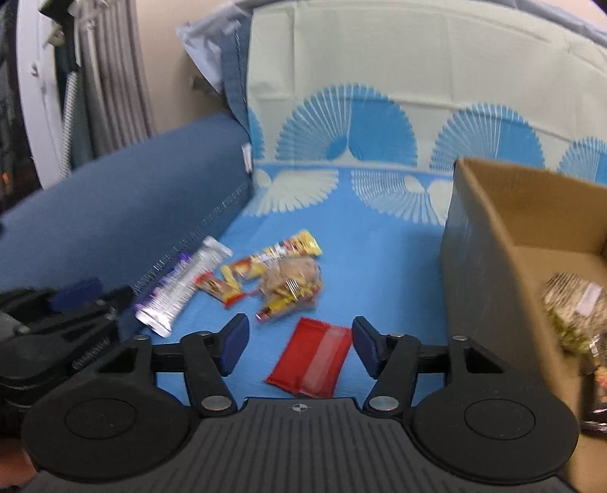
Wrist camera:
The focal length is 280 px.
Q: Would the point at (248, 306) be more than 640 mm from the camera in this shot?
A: no
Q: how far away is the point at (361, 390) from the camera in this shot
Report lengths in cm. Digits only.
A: 20.7
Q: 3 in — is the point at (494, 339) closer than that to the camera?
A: no
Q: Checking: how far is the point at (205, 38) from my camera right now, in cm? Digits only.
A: 52.8
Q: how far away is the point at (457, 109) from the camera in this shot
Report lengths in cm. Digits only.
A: 43.0
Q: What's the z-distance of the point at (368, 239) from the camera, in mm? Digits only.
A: 387
